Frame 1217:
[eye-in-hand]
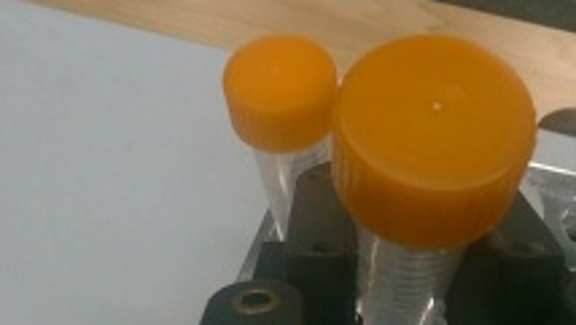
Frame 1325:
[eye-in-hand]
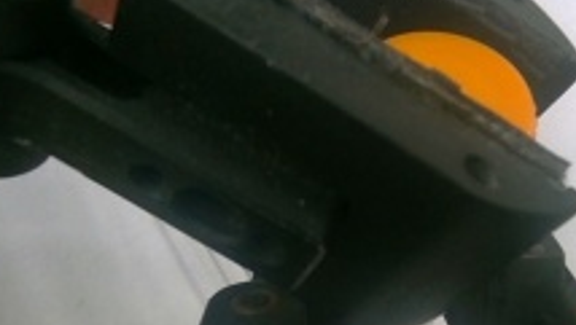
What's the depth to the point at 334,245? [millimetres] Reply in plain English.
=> From the viewpoint of this photo, the point at 334,245 is 75 mm away.
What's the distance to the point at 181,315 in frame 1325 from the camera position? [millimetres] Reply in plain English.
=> The range from the camera to the point at 181,315 in frame 1325 is 204 mm.
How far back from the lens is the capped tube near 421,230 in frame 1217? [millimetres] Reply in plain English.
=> The capped tube near 421,230 in frame 1217 lies at roughly 55 mm from the camera.
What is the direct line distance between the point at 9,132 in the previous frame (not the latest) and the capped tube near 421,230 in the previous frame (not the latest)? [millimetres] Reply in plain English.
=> The estimated distance from the capped tube near 421,230 in the previous frame (not the latest) to the point at 9,132 in the previous frame (not the latest) is 265 mm.
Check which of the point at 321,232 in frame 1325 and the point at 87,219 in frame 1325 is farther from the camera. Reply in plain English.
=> Of the point at 321,232 in frame 1325 and the point at 87,219 in frame 1325, the more remote from the camera is the point at 87,219 in frame 1325.
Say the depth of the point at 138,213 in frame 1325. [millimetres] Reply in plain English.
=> The range from the camera to the point at 138,213 in frame 1325 is 229 mm.
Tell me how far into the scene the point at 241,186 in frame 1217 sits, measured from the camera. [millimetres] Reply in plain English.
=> The depth of the point at 241,186 in frame 1217 is 253 mm.
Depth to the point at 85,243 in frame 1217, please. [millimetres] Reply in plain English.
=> Seen from the camera, the point at 85,243 in frame 1217 lies at a depth of 242 mm.
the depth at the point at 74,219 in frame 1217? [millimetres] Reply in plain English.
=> The distance between the lens and the point at 74,219 in frame 1217 is 250 mm.
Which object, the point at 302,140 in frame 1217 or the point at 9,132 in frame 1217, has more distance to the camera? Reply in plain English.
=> Between the point at 302,140 in frame 1217 and the point at 9,132 in frame 1217, the greater distance from the camera belongs to the point at 9,132 in frame 1217.
